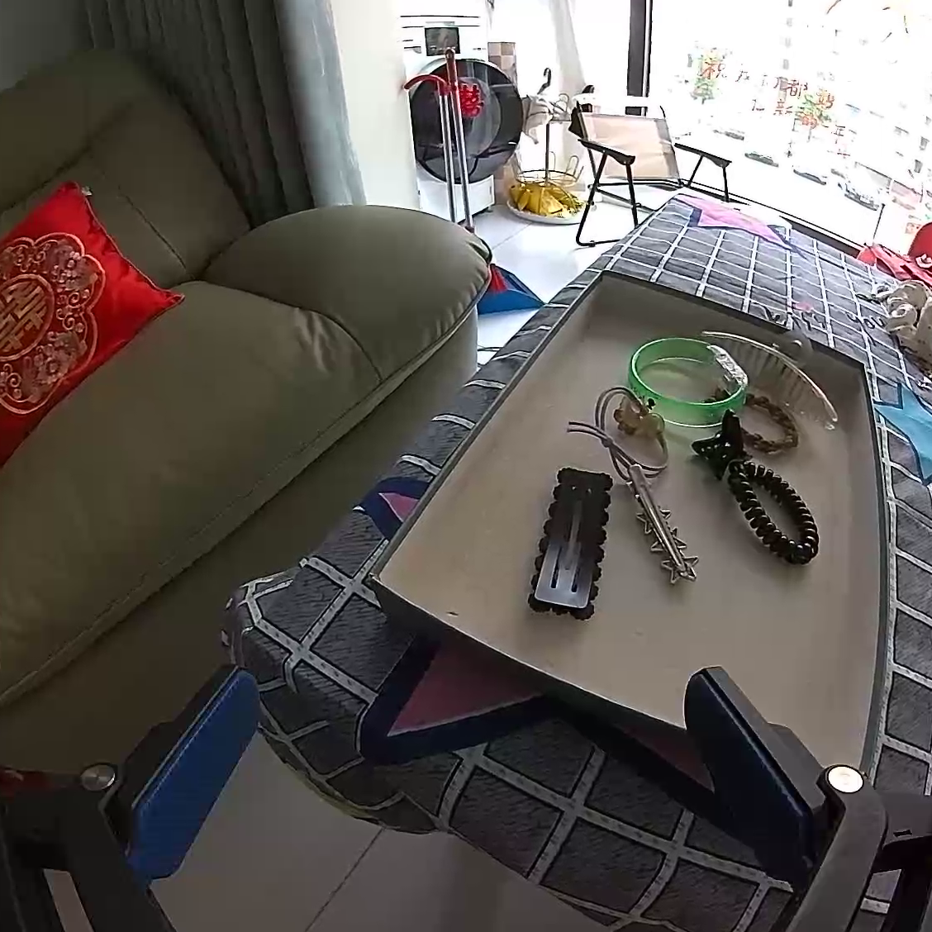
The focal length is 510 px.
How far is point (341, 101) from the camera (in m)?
0.66
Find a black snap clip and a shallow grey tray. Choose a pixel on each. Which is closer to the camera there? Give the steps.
Black snap clip: pixel (569, 544), depth ~ 22.8 cm
Shallow grey tray: pixel (729, 652), depth ~ 19.7 cm
Comparison: 19.7 < 22.8
Answer: shallow grey tray
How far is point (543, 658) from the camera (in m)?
0.20
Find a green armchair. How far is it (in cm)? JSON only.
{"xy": [134, 420], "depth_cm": 46.4}
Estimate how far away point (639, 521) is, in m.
0.24
